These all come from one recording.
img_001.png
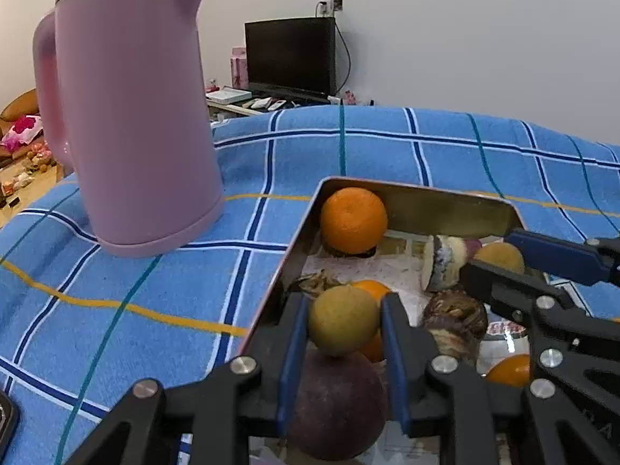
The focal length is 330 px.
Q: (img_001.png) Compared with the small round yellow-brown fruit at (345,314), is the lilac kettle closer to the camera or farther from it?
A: Farther
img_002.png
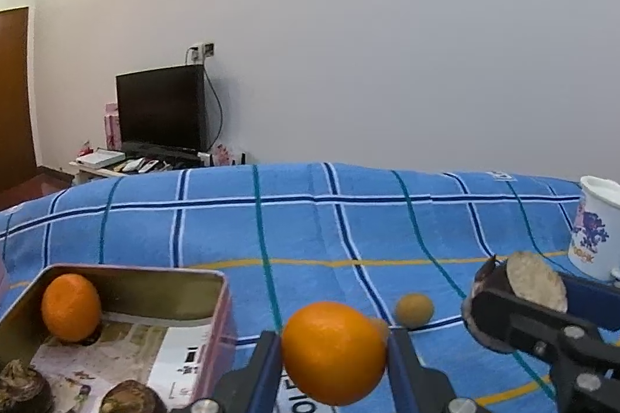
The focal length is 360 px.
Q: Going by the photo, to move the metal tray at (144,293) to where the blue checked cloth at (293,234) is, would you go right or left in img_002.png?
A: Right
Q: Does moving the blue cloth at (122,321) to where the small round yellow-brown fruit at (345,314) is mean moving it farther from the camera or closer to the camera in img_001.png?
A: Closer
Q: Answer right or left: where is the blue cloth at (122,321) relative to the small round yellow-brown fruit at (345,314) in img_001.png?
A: Left
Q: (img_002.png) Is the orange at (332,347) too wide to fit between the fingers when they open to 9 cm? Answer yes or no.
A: No
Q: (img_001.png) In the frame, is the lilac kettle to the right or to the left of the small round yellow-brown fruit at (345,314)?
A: Left
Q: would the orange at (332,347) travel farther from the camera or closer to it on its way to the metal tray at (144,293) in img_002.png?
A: Farther
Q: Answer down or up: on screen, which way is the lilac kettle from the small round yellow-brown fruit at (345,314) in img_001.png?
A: Up
